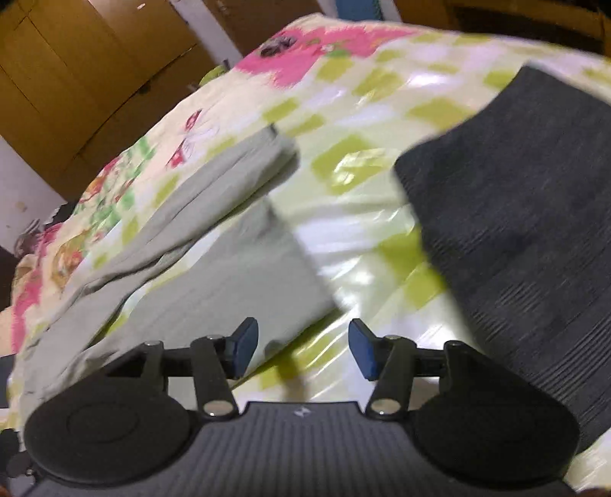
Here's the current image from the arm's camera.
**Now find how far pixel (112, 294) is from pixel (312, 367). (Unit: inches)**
13.1

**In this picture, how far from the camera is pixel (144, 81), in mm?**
1563

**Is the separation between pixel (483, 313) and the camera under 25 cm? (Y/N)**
Y

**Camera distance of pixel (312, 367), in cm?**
17.0

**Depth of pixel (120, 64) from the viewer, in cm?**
138.6

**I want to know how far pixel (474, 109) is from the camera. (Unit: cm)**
21.2

